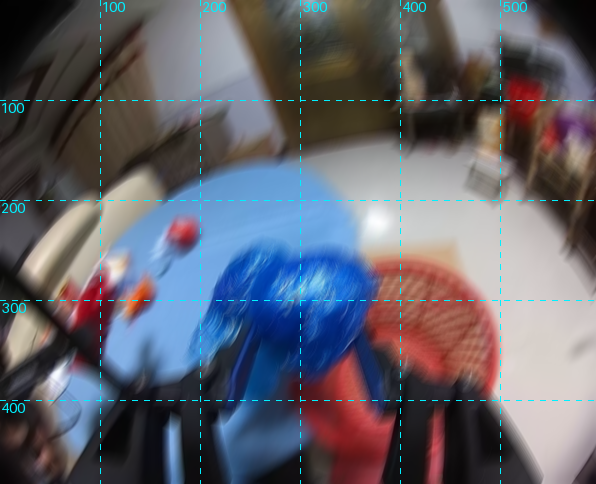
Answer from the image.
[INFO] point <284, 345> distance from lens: 0.1 metres
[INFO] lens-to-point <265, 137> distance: 2.1 metres
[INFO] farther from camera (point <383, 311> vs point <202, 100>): point <202, 100>
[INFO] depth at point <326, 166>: 2.0 metres
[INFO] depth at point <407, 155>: 1.7 metres
